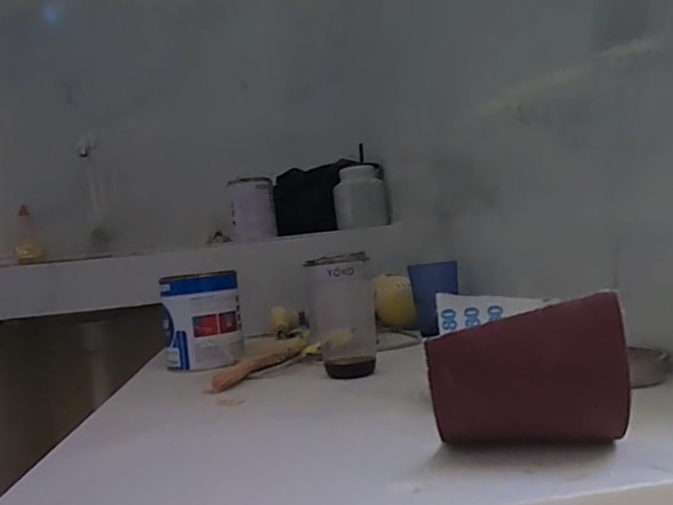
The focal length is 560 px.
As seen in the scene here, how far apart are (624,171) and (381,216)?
0.687m

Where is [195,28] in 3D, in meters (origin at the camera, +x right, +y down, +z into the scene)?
(-0.369, -0.586, 1.454)

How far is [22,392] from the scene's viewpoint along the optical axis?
104.6 cm

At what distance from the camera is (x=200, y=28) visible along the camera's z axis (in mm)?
1465

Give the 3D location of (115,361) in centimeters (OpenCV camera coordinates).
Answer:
(-45.6, 22.6, 113.8)

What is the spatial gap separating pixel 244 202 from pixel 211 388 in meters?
0.600

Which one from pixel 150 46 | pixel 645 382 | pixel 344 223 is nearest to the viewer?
pixel 645 382

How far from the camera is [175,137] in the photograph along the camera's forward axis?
1.547 m

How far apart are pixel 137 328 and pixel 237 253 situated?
0.969 ft

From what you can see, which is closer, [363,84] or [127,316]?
[127,316]

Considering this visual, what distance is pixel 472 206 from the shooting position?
0.830m

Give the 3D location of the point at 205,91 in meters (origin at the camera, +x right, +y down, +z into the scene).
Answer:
(-0.371, -0.454, 1.567)

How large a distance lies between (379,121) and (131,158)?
2.177 ft

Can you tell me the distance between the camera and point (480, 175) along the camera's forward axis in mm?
798

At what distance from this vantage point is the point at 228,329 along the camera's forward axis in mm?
730

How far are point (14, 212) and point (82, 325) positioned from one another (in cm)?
34.3

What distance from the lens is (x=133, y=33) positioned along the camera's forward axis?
1.328 m

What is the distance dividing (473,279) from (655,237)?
14.50 inches

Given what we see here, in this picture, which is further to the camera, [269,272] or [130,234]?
[130,234]

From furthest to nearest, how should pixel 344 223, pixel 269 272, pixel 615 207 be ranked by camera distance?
pixel 344 223 → pixel 269 272 → pixel 615 207

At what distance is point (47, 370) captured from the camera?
105.7 centimetres

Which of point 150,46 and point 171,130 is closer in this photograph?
point 150,46

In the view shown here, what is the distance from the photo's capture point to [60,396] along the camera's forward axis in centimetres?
109.3
